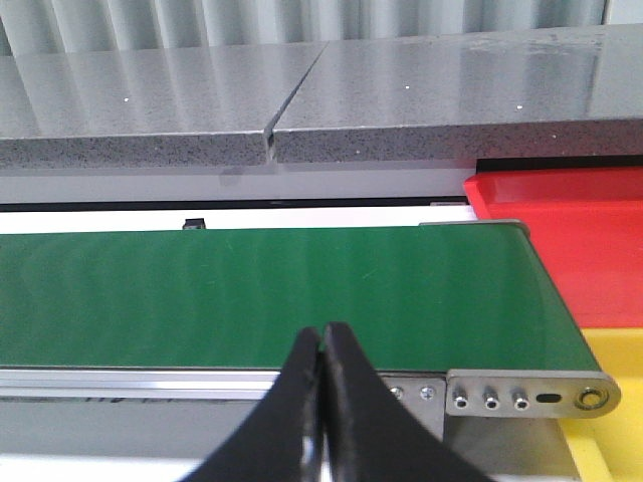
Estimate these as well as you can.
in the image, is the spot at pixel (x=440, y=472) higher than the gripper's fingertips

No.

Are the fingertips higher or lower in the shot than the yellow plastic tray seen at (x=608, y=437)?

In the shot, the fingertips appear higher than the yellow plastic tray seen at (x=608, y=437).

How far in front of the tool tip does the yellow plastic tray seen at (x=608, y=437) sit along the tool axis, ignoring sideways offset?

13.1 cm forward.

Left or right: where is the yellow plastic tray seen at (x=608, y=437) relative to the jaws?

Right, that's it.

